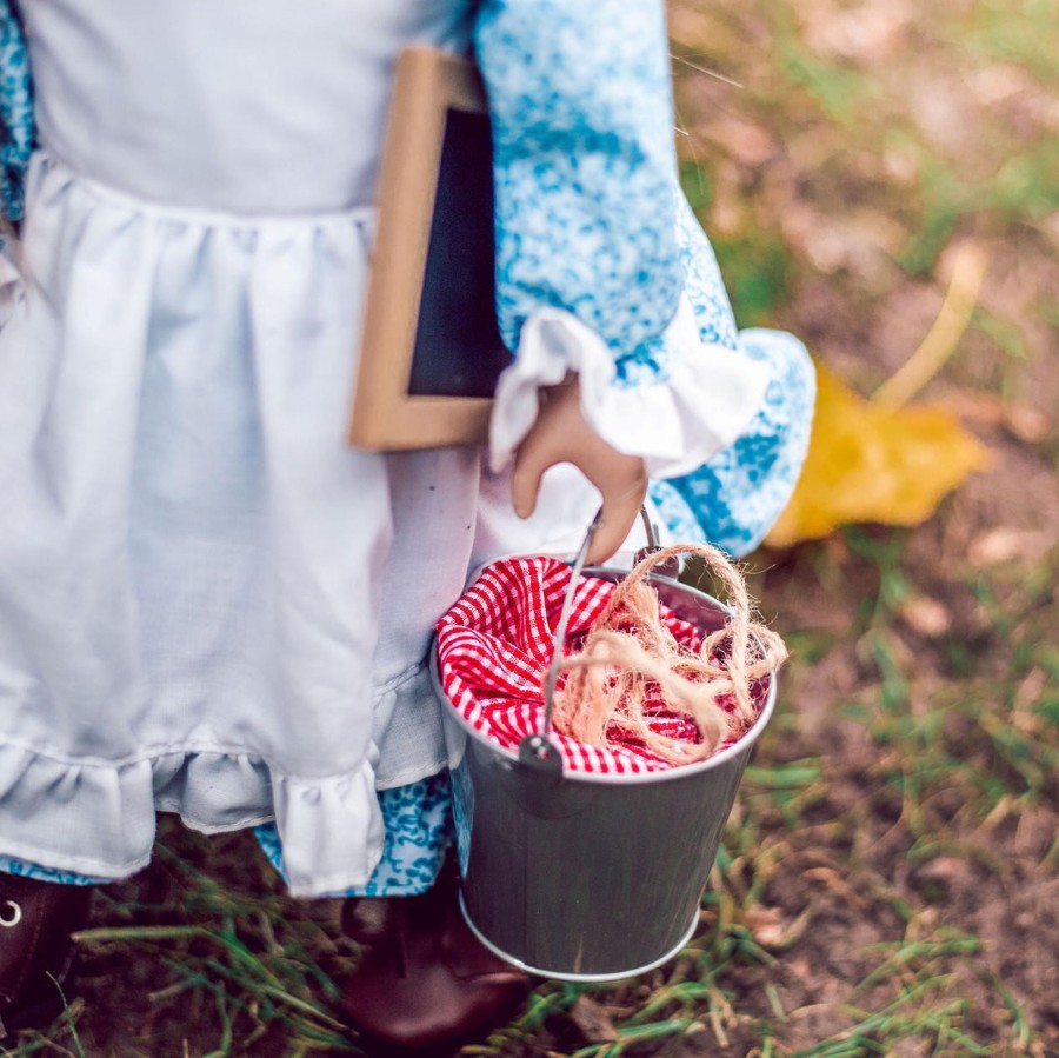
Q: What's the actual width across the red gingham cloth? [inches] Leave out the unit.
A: 2.7
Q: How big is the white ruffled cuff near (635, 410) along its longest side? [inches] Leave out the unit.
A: 2.4
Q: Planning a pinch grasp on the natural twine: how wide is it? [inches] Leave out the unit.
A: 2.3
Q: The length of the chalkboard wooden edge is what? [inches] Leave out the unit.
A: 3.4
